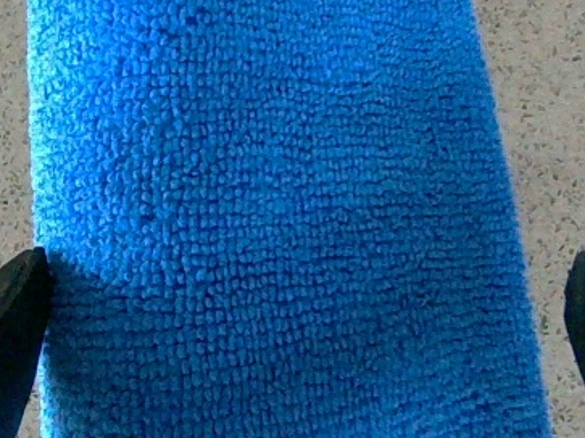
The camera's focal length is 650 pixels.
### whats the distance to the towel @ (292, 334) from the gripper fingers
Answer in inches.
0.4 in

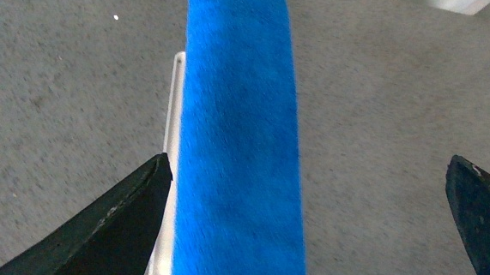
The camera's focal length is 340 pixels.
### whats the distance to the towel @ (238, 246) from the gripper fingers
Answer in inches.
4.6 in

